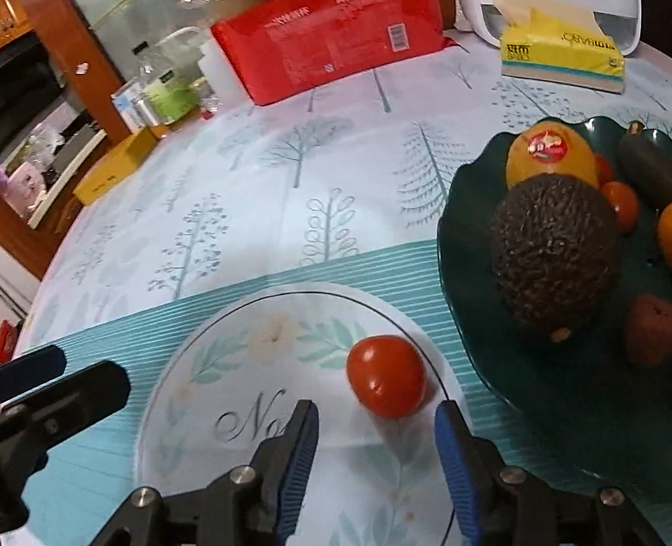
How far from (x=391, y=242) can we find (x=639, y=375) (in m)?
0.153

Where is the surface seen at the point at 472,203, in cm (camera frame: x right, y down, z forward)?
(7.1, -3.8, 17.1)

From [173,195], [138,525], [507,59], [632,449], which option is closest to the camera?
[138,525]

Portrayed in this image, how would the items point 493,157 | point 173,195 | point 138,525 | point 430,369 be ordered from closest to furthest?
point 138,525, point 430,369, point 493,157, point 173,195

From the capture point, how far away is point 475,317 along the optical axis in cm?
12.8

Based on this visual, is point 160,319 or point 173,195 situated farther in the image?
point 173,195

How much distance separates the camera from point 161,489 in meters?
0.157

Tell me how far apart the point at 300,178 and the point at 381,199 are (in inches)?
3.37

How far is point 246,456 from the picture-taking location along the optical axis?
153 mm

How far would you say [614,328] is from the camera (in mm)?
117

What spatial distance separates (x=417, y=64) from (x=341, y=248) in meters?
0.323

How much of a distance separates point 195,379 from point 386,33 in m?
0.445

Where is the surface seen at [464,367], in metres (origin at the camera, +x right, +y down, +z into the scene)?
(0.058, 0.042, 0.143)

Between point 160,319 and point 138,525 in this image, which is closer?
point 138,525

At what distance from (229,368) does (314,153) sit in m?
0.204

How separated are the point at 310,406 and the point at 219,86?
55.4cm

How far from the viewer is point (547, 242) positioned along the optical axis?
10.3 centimetres

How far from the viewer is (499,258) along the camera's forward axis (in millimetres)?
120

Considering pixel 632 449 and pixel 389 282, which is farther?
pixel 389 282

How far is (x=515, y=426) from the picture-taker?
11.9 cm

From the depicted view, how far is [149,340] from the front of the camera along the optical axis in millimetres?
235

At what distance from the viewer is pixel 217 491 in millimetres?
66

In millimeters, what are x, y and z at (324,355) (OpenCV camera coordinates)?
(-6, 42, 173)
